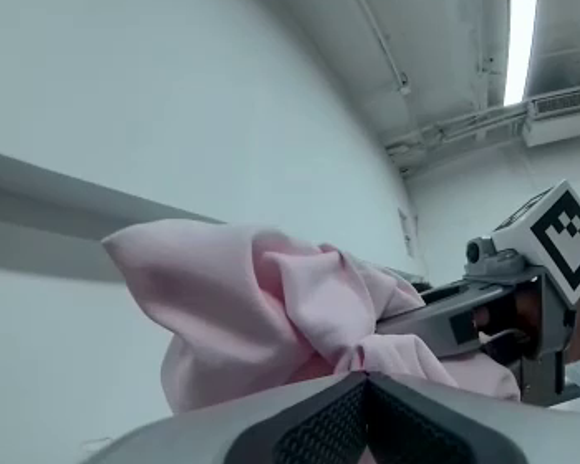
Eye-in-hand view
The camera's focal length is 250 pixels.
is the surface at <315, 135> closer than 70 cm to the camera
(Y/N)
N.
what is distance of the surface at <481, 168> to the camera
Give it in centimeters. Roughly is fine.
276
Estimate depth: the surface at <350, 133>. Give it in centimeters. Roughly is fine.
193
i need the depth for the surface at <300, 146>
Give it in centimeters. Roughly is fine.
120
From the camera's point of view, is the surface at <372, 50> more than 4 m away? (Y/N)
N.
